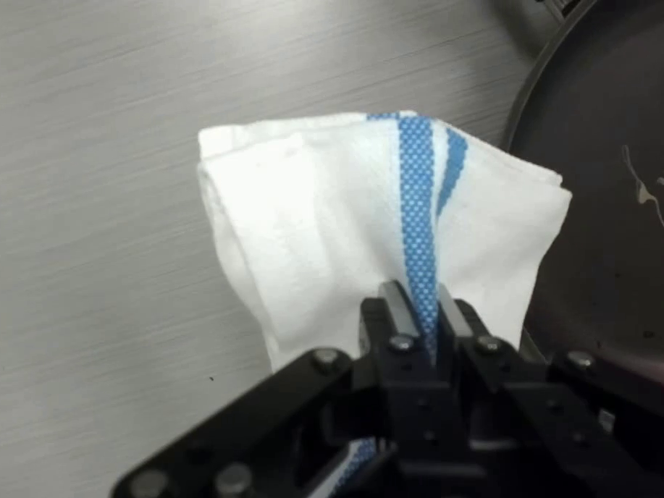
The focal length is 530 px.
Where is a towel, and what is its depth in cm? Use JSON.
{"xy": [360, 200], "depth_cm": 16.0}
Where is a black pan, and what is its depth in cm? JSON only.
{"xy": [643, 116], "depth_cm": 34.1}
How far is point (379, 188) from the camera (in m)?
0.156
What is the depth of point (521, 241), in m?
0.188
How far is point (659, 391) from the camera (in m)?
0.112
